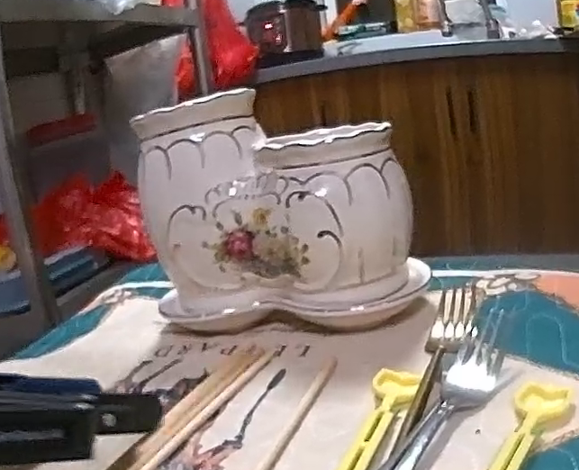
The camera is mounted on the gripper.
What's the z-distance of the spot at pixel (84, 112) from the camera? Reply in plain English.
The depth is 1240 millimeters.
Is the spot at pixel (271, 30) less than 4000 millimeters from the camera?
Yes
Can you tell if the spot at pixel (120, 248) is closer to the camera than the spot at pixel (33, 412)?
No
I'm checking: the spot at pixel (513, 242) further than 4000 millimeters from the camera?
No
